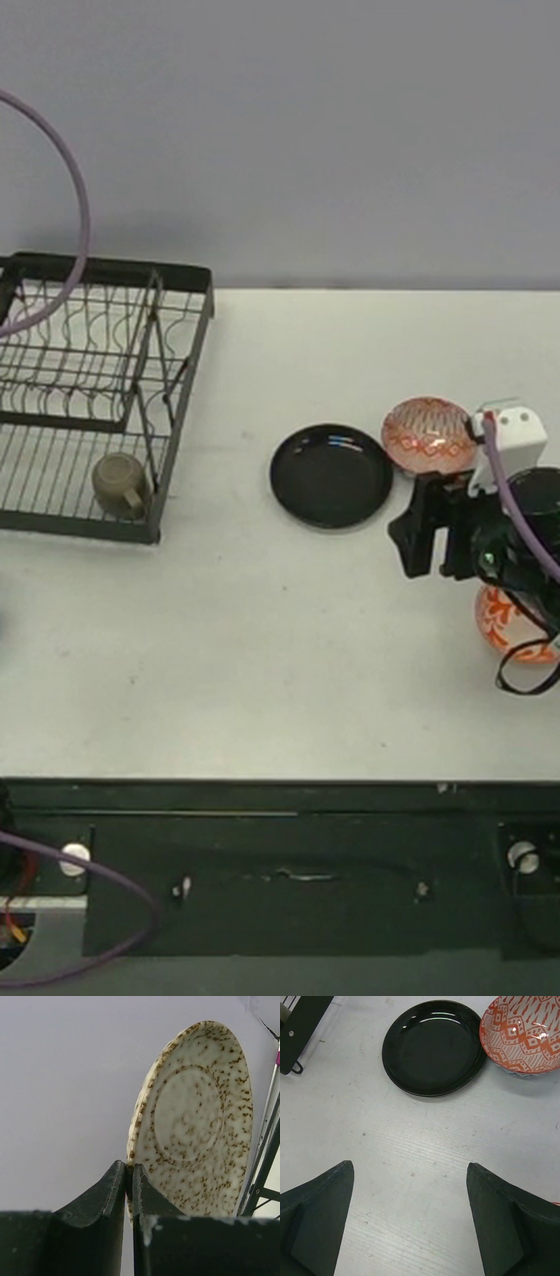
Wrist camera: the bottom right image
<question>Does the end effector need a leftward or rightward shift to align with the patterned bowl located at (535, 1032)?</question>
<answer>right</answer>
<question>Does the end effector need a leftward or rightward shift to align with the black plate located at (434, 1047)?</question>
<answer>right</answer>
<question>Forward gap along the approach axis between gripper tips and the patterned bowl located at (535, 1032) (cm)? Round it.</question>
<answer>24</answer>
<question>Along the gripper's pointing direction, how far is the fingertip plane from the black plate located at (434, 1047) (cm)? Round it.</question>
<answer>25</answer>
